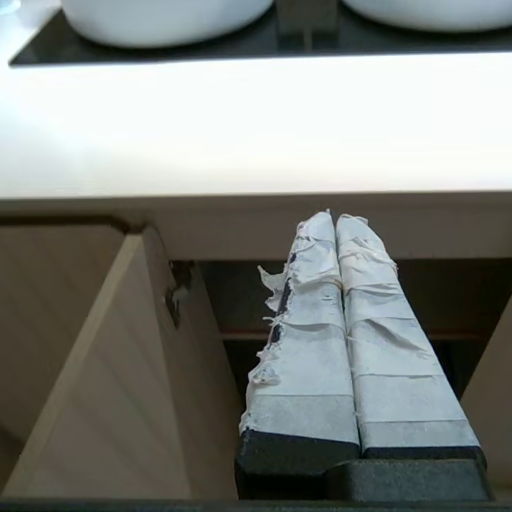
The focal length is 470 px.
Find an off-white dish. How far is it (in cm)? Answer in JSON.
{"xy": [127, 21], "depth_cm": 60.4}
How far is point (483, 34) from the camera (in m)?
0.639
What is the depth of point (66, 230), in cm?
46.9
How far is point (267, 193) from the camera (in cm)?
43.2
